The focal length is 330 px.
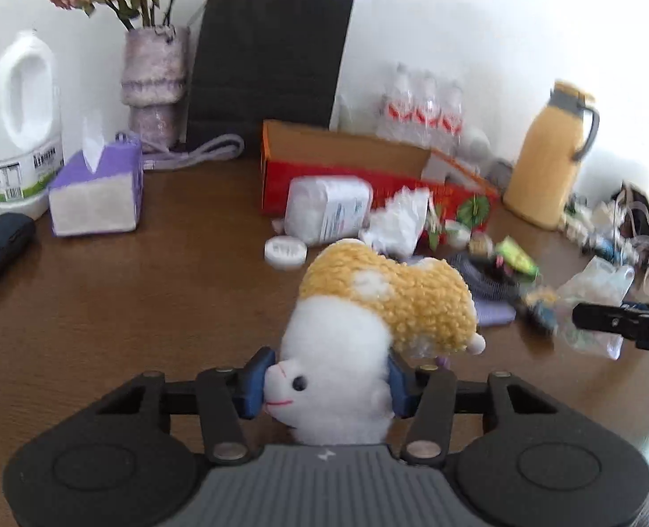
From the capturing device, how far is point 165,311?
0.232 meters

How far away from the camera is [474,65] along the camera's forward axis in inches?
23.63

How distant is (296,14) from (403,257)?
0.438 meters

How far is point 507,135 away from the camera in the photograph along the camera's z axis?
0.704m

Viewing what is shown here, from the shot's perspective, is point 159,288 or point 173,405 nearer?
point 173,405

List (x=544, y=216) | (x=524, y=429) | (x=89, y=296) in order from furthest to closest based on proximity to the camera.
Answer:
(x=544, y=216) → (x=89, y=296) → (x=524, y=429)

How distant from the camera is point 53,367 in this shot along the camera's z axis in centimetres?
16.3

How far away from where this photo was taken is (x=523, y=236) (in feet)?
1.685

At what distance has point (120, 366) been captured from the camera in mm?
182

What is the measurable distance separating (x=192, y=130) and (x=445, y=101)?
510mm

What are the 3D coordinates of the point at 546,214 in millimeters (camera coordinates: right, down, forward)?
(462, -106, 576)

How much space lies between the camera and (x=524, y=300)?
1.013 ft

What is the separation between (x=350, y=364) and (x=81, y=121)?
784mm

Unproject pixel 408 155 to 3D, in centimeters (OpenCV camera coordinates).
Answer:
(15.8, -20.6, 59.3)

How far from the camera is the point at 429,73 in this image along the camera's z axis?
586 millimetres

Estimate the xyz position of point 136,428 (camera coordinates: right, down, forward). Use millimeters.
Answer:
(-42, 37, 59)

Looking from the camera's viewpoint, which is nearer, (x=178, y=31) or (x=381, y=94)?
(x=178, y=31)

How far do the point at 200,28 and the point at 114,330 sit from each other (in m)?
0.559

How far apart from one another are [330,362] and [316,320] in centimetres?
2.0

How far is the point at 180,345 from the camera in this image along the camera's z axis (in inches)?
8.26

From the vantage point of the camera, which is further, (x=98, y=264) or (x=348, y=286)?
(x=98, y=264)

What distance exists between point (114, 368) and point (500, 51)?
0.881 m

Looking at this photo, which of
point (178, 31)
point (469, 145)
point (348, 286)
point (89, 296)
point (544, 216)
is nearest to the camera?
point (348, 286)
